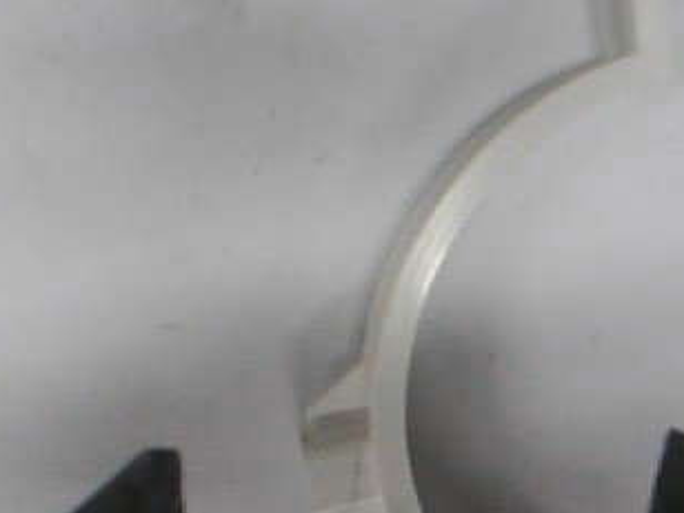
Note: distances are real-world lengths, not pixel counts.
The vector from the spot at [187, 385] to the spot at [665, 329] has a length of 3.6 in.
The direct distance between the spot at [127, 154] and the spot at [145, 489] works out to 3.8 in.
In this image, the depth of the spot at [145, 489] is roughly 4.4 in.
The distance from the camera to the spot at [127, 154] is 7.7 in.
